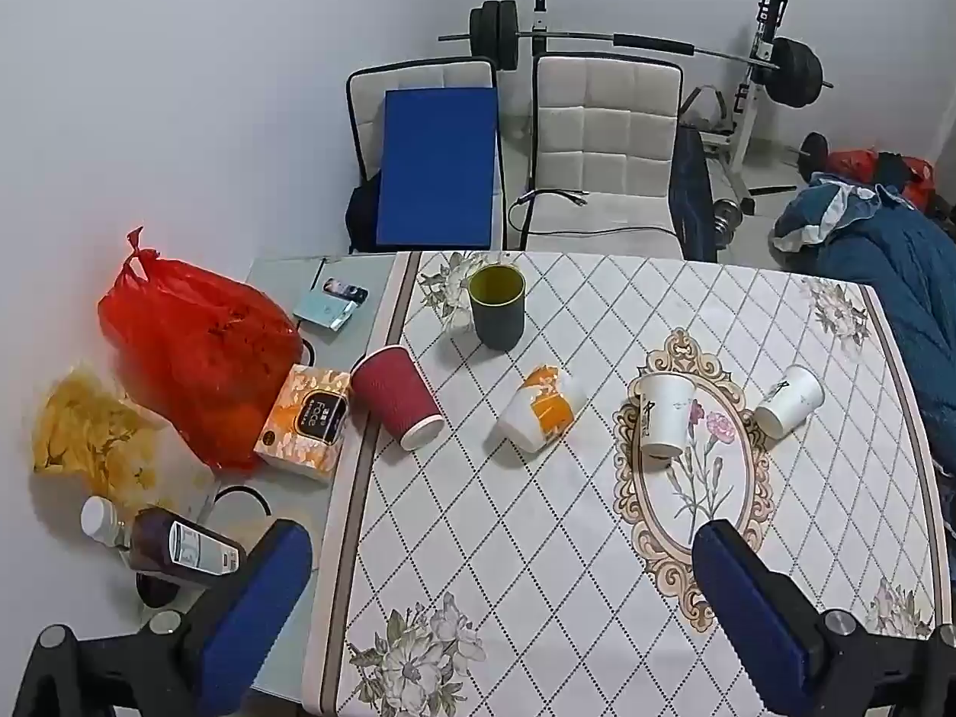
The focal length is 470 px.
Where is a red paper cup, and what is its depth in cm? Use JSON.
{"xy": [396, 398], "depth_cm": 53.4}
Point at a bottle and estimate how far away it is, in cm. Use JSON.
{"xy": [169, 543], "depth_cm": 36.0}
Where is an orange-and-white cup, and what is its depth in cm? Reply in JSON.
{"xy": [540, 406], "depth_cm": 51.9}
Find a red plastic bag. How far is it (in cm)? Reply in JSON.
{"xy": [200, 341], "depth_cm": 47.8}
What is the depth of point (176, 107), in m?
0.475
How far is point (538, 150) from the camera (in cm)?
117.8
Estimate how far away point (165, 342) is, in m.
0.445
